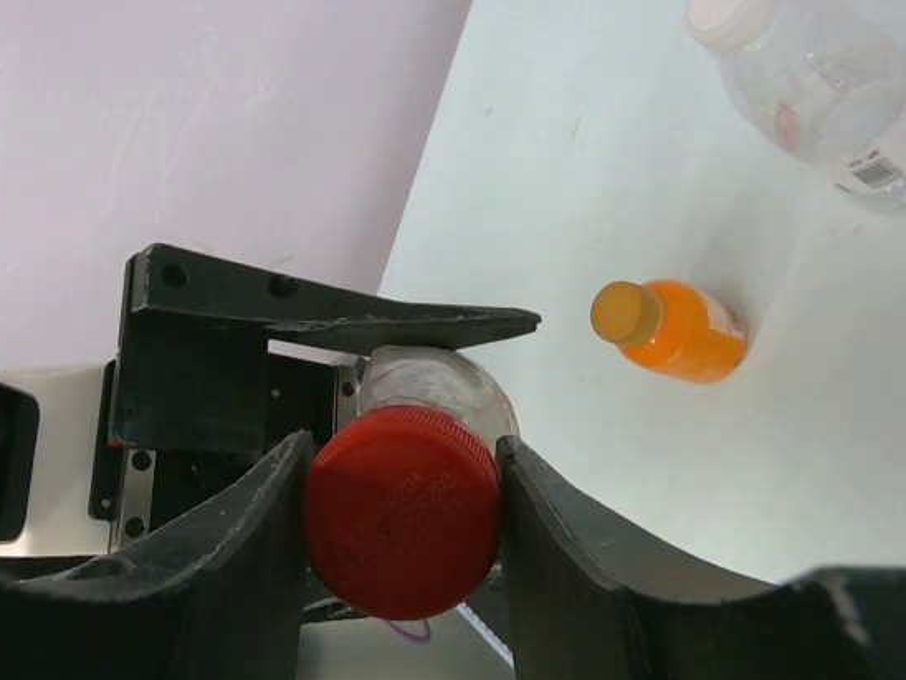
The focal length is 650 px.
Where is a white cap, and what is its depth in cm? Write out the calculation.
Location: (731, 9)
Edges: (688, 12), (776, 12)
Apparent span = 776 − 688 = 88 px
Real span ≈ 3.4 cm
Distance = focal length × real span / apparent span = 650 × 3.4 / 88 = 25.1 cm
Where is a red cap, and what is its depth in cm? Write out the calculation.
Location: (400, 493)
Edges: (402, 406), (402, 619)
Apparent span = 619 − 406 = 213 px
Real span ≈ 4.1 cm
Distance = focal length × real span / apparent span = 650 × 4.1 / 213 = 12.5 cm
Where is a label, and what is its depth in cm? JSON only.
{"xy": [896, 153], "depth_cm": 32.6}
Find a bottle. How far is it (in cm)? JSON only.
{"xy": [820, 80], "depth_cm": 28.9}
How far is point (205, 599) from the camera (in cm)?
6.8
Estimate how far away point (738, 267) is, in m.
0.470
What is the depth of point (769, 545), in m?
0.424
